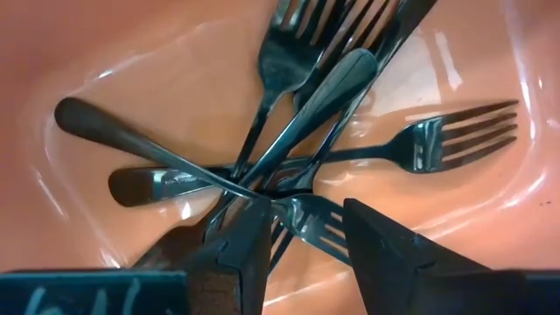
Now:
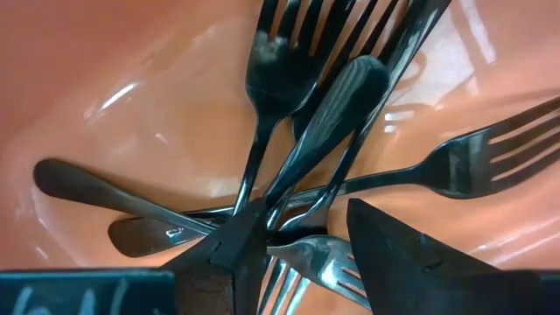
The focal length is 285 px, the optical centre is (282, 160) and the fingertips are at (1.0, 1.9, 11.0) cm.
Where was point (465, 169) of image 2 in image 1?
[422, 149]
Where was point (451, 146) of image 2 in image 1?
[413, 129]
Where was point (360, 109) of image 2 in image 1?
[349, 93]
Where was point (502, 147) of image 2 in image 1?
[451, 134]
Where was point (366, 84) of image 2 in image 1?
[357, 72]
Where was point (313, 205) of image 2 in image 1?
[302, 170]
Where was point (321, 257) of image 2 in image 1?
[306, 214]
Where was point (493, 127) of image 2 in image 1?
[446, 116]
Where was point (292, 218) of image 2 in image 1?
[285, 179]
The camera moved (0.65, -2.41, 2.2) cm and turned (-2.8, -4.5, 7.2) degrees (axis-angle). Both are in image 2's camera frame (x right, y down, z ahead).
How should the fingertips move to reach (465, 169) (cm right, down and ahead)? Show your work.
In image 1: (422, 149)
Lens distortion: small
Without the rotation = (422, 149) rotated by (2.8, 4.5, -7.2) degrees = (448, 114)
Shift in y = 114 - 169 = -55 px
Pixels from centre = 114 - 160 = -46 px
Depth = (focal length · move down - pixels from centre · move ahead) / shift = (285 · (-2.41) - (-46) · 2.2) / (-55) = (-686.85 - (-101.2)) / (-55) = -585.65 / (-55) = 10.6 cm
Right of the camera = (x - centre x) · depth / focal length = (465 - 282) · 10.6 / 285 = 6.8 cm
Down from the camera = (y - centre y) · depth / focal length = (169 - 160) · 10.6 / 285 = 0.3 cm
Offset = (right, down, depth) - fingertips = (6.8, 0.3, 10.6) - (1.0, 1.9, 11.0) = (5.8, -1.6, -0.4) cm
Between the fingers? no
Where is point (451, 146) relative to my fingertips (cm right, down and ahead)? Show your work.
In image 1: (413, 129)
Lens distortion: small
Without the rotation = (413, 129) rotated by (2.8, 4.5, -7.2) degrees = (436, 95)
Shift in y = 95 - 146 = -51 px
Pixels from centre = 95 - 160 = -65 px
Depth = (focal length · move down - pixels from centre · move ahead) / shift = (285 · (-2.41) - (-65) · 2.2) / (-51) = (-686.85 - (-143)) / (-51) = -543.85 / (-51) = 10.7 cm
Right of the camera = (x - centre x) · depth / focal length = (451 - 282) · 10.7 / 285 = 6.3 cm
Down from the camera = (y - centre y) · depth / focal length = (146 - 160) · 10.7 / 285 = -0.5 cm
Offset = (right, down, depth) - fingertips = (6.3, -0.5, 10.7) - (1.0, 1.9, 11.0) = (5.3, -2.4, -0.3) cm
Between the fingers? no
